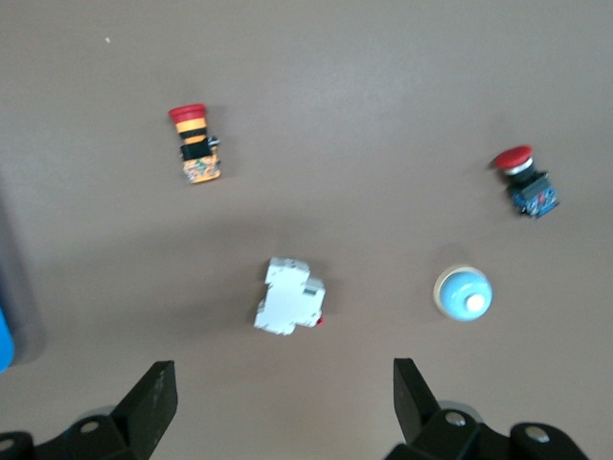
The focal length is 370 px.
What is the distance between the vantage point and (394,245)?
44.1 cm

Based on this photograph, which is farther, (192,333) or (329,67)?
(192,333)

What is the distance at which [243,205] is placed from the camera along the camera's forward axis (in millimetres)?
421

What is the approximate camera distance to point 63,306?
1.411 feet

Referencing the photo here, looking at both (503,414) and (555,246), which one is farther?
(503,414)

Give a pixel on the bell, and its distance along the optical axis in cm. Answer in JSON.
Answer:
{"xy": [463, 294], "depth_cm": 42.1}

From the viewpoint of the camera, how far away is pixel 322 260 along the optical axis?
43.9 centimetres

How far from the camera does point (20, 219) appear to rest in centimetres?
40.8

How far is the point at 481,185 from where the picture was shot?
432mm

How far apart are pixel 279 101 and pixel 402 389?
340 mm

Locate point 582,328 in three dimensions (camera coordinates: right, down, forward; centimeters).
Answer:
(35.5, 12.5, 47.5)

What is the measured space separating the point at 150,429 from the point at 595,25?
0.545 m

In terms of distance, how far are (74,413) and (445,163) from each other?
54.5 centimetres

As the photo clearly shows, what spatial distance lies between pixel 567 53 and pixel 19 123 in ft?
1.965

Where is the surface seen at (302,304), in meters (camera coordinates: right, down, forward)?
(-0.007, 0.081, 0.411)

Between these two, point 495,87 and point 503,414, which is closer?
point 495,87

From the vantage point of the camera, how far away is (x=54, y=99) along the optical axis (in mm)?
386

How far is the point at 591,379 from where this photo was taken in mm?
491
